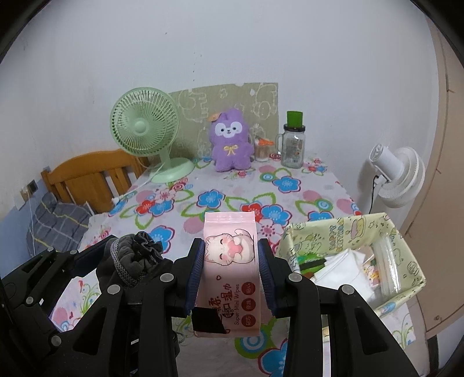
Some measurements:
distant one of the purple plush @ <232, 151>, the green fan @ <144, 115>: the purple plush
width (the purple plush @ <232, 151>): 4.9 inches
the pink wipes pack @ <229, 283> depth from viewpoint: 4.2 inches
